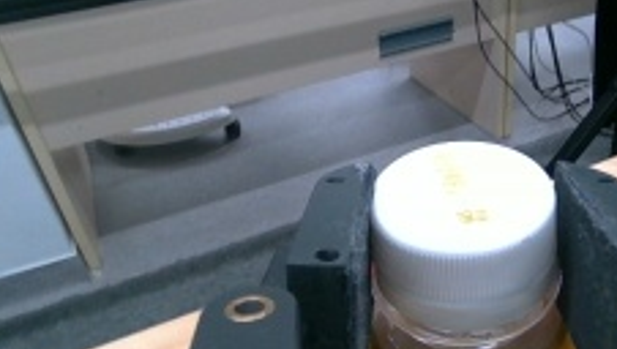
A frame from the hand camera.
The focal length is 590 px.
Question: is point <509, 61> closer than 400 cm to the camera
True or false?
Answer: true

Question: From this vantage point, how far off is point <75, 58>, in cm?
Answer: 126.9 cm

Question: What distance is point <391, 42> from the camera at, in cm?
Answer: 145.7 cm

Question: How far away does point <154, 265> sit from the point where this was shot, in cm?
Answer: 147.4 cm

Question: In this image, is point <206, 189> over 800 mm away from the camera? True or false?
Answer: true

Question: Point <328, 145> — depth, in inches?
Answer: 72.0 in

